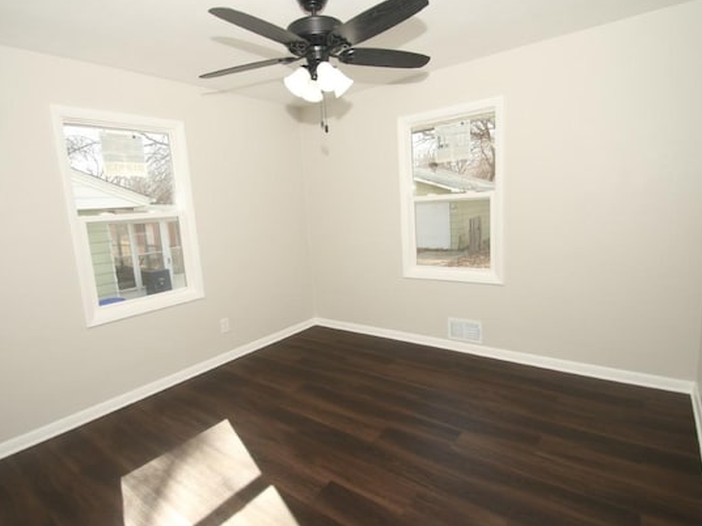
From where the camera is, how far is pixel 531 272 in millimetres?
3002

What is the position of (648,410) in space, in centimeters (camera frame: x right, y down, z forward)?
(190, 94, 238)

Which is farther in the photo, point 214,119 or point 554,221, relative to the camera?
point 214,119

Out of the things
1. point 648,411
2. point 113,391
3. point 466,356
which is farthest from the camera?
point 466,356

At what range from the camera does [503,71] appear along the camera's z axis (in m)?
2.89

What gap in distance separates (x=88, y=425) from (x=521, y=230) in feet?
11.5

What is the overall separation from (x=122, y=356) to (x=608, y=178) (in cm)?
377

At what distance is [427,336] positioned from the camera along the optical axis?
3.66 metres

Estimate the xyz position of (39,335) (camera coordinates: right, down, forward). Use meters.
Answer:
(-2.04, 0.47, 2.47)

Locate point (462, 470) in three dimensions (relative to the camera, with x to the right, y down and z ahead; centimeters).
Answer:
(59, 109, 197)

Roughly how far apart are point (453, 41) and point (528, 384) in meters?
2.55

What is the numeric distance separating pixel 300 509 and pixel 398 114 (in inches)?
123

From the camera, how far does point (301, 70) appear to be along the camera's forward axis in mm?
1902

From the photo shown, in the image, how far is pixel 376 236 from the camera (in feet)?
12.6

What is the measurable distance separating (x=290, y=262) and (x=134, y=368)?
1.80m

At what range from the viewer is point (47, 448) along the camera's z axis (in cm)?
239

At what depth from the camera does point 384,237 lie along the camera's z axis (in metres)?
3.79

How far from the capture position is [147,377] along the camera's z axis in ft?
9.87

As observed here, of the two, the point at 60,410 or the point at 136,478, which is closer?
the point at 136,478

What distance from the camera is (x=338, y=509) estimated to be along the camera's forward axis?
1766mm

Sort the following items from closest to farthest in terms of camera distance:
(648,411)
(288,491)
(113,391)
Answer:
(288,491) → (648,411) → (113,391)

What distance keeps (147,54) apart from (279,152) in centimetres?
158

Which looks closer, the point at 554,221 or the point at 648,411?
the point at 648,411
